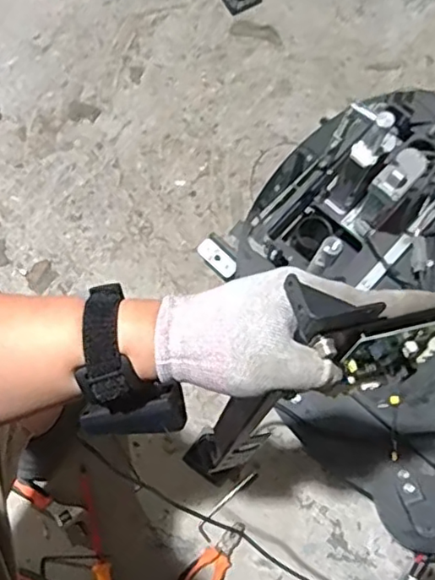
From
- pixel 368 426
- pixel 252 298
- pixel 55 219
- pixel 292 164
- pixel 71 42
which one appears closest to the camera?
pixel 252 298

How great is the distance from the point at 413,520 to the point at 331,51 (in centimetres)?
82.0

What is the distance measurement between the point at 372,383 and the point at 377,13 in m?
0.96

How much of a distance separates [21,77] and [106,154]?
0.708 feet

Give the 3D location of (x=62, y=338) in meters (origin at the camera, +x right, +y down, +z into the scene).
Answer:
(-0.092, 0.029, 0.350)

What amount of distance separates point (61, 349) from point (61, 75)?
87.9cm

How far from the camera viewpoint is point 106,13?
114.9 centimetres

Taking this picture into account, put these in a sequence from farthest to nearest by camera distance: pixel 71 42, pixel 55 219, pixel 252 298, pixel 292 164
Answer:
pixel 71 42, pixel 55 219, pixel 292 164, pixel 252 298

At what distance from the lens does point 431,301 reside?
1.187 ft

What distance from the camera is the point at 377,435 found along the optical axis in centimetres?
77.6

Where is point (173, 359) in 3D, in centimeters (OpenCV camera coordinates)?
(-2.6, 4.1, 35.2)

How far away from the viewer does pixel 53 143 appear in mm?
1063

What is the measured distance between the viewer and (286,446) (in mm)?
915

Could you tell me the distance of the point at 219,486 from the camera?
34.96 inches

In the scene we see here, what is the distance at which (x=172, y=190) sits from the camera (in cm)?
105.0

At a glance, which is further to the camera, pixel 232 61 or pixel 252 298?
pixel 232 61

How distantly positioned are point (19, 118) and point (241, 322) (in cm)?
87.4

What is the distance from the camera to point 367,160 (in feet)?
2.53

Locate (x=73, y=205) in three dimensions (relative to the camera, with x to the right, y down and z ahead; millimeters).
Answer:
(-246, -142, 1025)

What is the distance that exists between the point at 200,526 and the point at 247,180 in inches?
22.77

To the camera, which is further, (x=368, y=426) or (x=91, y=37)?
(x=91, y=37)

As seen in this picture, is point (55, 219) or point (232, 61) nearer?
point (55, 219)

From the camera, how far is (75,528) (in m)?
0.85
